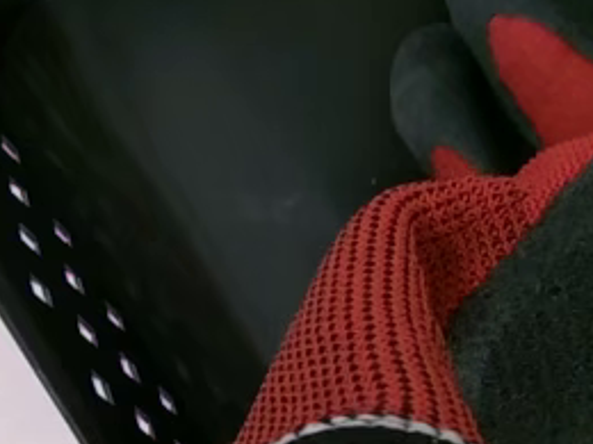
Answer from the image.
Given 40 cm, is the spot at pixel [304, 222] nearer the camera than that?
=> yes
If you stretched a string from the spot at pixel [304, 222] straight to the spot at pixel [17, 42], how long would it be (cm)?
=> 8.3 cm
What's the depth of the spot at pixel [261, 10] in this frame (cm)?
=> 21.7 cm
